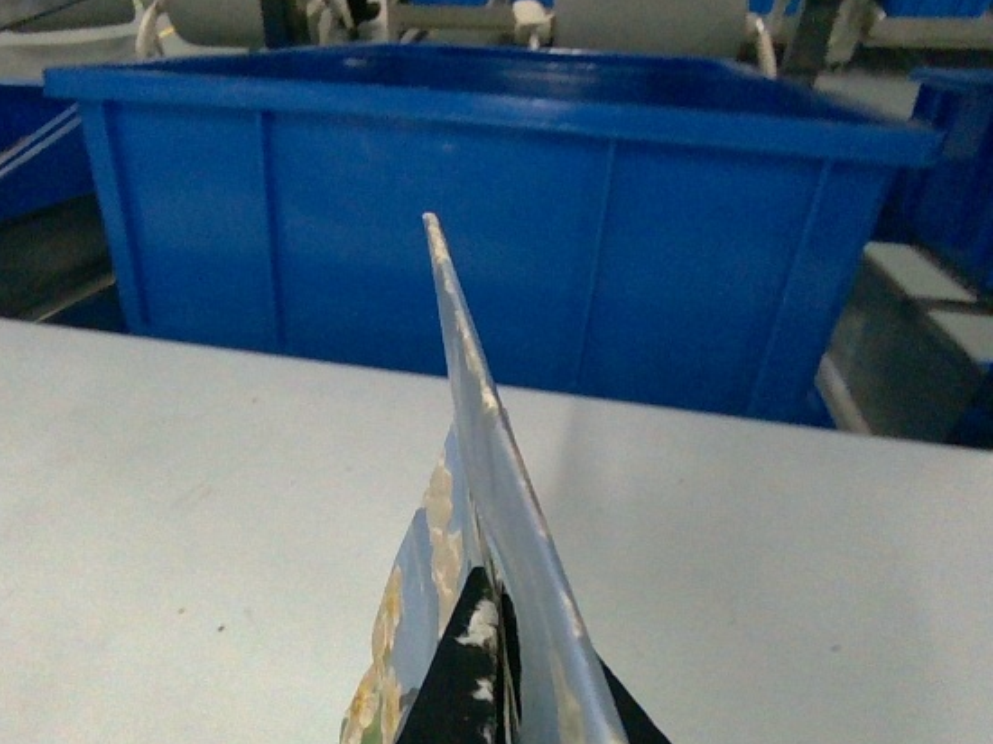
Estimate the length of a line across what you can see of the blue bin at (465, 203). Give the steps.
Physical size ≈ 43.3 cm
Endpoints: (89, 153), (860, 257)
Apparent size = sqrt((860 - 89)^2 + (257 - 153)^2) = 778 px
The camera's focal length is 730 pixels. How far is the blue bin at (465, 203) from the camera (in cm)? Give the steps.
Depth = focal length * physical size / apparent size = 730 * 43.3 / 778 = 40.6 cm
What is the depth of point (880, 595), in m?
0.28
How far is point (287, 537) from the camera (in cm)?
30.3
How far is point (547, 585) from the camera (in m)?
0.08
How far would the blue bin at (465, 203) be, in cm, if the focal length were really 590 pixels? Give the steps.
Depth = focal length * physical size / apparent size = 590 * 43.3 / 778 = 32.8 cm
